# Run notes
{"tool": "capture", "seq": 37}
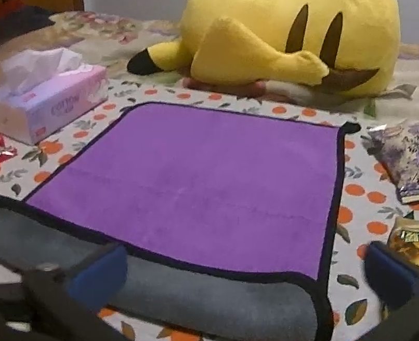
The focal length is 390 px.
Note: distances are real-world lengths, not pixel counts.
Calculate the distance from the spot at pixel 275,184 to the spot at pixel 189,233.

Approximately 106mm.

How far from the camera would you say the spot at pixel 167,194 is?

Approximately 375mm.

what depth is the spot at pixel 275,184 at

Approximately 381mm.

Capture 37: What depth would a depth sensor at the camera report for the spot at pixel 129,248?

Approximately 296mm.

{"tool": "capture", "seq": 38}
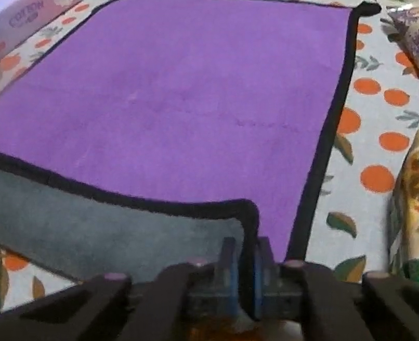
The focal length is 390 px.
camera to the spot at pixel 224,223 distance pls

Approximately 168mm.

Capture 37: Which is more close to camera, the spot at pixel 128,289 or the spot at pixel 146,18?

The spot at pixel 128,289.

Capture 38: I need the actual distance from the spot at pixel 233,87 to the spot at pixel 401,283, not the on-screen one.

Approximately 219mm.

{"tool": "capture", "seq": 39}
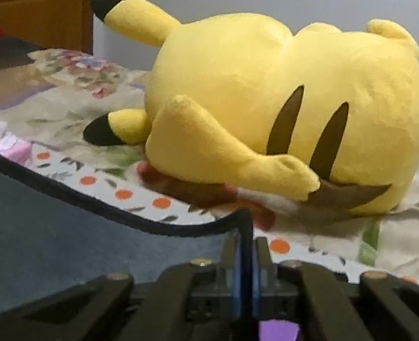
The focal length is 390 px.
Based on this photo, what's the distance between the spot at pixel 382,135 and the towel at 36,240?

Approximately 347mm.

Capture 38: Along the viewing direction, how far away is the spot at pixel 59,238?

Approximately 191mm.

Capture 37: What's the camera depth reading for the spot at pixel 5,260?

Approximately 287mm.

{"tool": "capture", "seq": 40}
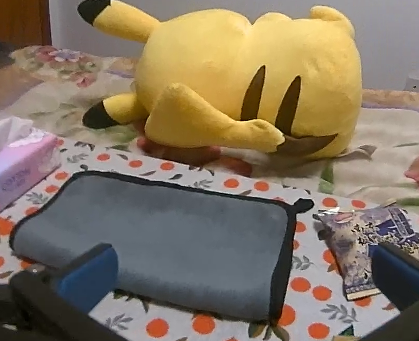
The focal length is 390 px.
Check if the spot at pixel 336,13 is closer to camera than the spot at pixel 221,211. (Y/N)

N.

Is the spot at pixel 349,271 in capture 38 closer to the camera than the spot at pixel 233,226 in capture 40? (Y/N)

Y.

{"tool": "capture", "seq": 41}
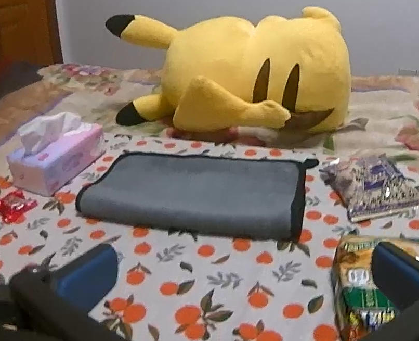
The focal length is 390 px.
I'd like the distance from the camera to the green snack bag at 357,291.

Approximately 322mm.

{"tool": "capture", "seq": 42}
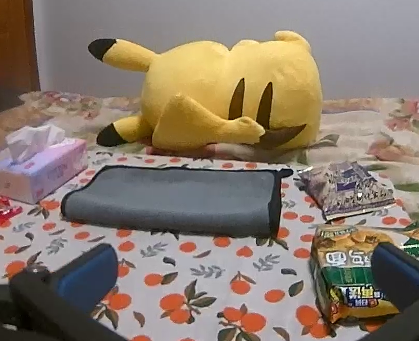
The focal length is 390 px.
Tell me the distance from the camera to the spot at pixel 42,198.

Approximately 580mm.

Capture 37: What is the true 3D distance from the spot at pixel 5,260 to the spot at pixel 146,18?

Approximately 1789mm.

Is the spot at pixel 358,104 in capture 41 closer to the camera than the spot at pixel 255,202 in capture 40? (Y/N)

N.

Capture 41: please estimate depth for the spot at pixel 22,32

Approximately 1722mm.

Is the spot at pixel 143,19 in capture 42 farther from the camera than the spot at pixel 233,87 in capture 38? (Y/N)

Y.

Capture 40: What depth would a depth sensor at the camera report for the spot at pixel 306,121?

Approximately 557mm.

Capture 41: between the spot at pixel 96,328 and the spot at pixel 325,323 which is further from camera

The spot at pixel 325,323.

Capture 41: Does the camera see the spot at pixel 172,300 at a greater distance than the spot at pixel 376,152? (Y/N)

N.

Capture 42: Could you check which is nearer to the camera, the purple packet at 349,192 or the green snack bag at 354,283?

The green snack bag.

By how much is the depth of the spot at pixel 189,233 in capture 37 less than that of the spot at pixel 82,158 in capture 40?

253mm.

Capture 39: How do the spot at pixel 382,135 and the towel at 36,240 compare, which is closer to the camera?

The towel at 36,240.

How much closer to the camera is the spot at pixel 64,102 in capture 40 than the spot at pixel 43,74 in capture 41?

268mm.

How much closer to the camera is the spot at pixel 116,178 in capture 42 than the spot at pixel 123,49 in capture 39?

1219mm.

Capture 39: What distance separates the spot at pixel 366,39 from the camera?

Approximately 421mm.

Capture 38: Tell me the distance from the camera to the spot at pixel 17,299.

Approximately 187mm.

